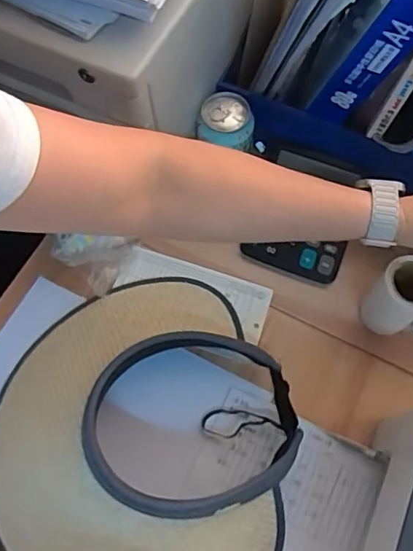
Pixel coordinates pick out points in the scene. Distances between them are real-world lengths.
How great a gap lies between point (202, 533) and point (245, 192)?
29.2 centimetres

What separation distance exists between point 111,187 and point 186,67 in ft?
0.746

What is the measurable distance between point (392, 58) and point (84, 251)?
14.63 inches

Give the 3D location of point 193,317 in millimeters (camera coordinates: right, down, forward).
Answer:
(-13, 41, 553)

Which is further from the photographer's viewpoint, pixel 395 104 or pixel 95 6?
pixel 395 104

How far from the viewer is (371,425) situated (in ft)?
1.774

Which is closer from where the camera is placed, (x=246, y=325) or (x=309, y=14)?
(x=309, y=14)

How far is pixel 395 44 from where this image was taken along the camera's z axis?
0.433m

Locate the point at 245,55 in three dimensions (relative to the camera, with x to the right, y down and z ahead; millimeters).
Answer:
(49, -283, 634)

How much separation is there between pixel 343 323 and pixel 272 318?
0.080 m

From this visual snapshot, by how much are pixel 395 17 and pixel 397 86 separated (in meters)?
0.075

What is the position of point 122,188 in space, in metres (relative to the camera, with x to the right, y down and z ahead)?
(-0.055, -0.058, 0.338)

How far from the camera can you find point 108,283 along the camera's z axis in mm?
576

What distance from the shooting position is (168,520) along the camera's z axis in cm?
46.1

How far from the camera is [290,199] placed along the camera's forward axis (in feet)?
1.263

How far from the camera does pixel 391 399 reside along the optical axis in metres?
0.552

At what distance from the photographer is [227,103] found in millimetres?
555

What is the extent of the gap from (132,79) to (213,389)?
0.322 m

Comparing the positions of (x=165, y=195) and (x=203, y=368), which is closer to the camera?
(x=165, y=195)

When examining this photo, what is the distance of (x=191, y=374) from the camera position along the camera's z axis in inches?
22.21

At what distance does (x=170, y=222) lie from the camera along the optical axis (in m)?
0.374

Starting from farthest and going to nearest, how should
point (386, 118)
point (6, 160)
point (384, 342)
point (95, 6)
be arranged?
point (384, 342)
point (386, 118)
point (95, 6)
point (6, 160)

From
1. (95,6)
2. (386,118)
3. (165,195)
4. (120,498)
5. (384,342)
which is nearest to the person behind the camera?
(165,195)
